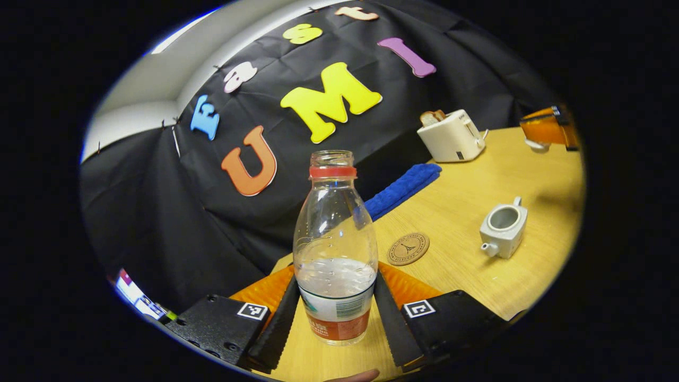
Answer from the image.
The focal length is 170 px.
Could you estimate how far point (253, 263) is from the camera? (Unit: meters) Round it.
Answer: ~0.67 meters
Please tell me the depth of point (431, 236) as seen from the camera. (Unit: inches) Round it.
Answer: ~12 inches
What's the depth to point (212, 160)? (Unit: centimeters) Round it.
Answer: ~66 centimeters
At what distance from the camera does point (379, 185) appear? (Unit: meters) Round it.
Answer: ~0.62 meters
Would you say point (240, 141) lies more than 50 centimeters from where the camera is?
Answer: yes
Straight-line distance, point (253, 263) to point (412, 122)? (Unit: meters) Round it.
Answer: ~1.00 meters
